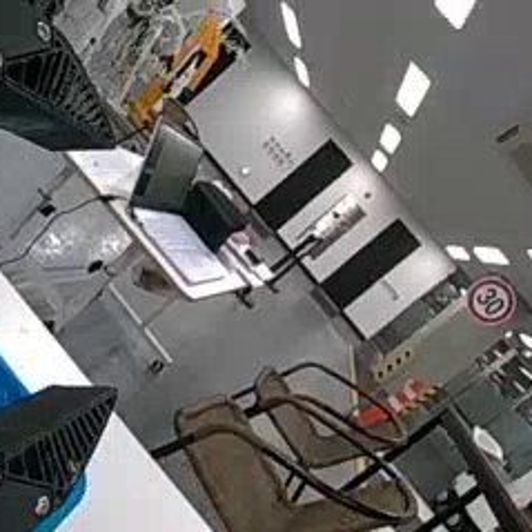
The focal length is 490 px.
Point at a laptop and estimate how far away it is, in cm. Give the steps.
Position in the image: (174, 152)
Endpoints: (156, 126), (187, 281)
Span in pixels = sqrt((187 - 156)**2 + (281 - 126)**2) = 158 px
Real span ~ 38.6 cm
Depth = focal length * real span / span in pixels = 490 * 38.6 / 158 = 119.7 cm
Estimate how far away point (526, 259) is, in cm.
591.2
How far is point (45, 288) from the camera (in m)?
1.28
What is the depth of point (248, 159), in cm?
823.2
